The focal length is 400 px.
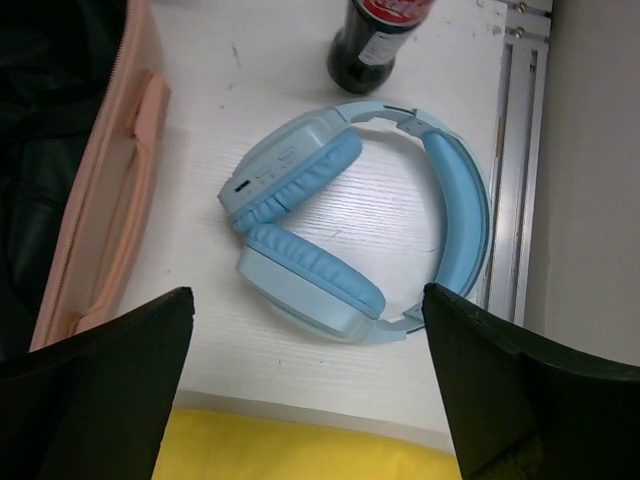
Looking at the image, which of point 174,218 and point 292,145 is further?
point 174,218

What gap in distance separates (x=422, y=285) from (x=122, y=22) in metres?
0.331

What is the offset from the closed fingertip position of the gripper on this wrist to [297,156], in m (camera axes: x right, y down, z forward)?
(-0.011, -0.078, 0.120)

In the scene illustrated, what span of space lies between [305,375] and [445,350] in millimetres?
246

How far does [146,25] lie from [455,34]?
0.297m

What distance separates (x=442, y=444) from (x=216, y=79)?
15.47 inches

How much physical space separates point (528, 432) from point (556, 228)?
1.247 ft

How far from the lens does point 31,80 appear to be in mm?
323

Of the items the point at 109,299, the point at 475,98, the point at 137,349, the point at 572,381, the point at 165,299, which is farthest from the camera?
the point at 475,98

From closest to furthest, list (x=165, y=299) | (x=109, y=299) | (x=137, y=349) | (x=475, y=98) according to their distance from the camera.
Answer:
1. (x=137, y=349)
2. (x=165, y=299)
3. (x=109, y=299)
4. (x=475, y=98)

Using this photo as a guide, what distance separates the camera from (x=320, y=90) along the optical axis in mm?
369

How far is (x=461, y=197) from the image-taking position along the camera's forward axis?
0.343 meters

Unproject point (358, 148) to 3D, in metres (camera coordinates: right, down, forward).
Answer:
(0.028, -0.071, 0.299)

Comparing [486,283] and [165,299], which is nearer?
[165,299]

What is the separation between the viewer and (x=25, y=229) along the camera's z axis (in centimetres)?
27.3

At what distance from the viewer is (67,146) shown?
29.1cm

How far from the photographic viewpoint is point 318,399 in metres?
0.348

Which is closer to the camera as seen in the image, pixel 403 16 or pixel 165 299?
pixel 165 299

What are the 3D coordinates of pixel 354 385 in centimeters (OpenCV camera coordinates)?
(2.9, 12.8, 35.4)

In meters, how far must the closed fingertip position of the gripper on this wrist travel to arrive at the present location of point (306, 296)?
0.116

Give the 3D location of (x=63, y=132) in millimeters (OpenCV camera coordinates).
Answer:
(-192, -82, 291)

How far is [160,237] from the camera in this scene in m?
0.339

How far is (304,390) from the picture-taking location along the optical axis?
1.138 feet

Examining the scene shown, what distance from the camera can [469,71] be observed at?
39.5 cm

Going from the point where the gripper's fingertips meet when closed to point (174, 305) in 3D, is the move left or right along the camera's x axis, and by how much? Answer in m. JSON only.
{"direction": "left", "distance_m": 0.043}

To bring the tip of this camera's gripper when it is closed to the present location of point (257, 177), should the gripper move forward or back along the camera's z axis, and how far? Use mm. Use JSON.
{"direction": "forward", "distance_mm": 127}

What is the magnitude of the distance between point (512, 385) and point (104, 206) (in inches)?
9.58
